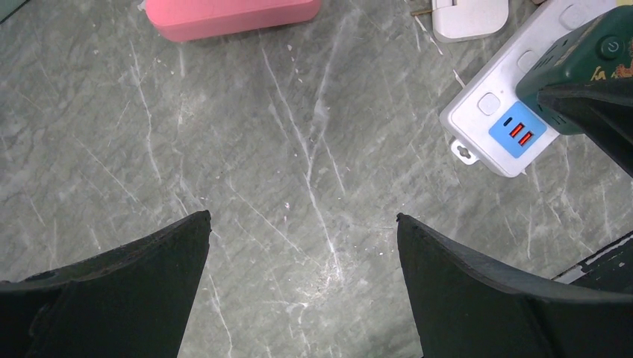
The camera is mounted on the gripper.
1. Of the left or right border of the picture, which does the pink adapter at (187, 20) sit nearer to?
left
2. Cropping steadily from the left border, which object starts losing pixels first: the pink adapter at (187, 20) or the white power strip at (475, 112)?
the pink adapter
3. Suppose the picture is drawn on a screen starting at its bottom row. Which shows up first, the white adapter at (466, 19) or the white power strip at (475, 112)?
the white power strip
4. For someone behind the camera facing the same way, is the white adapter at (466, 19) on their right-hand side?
yes
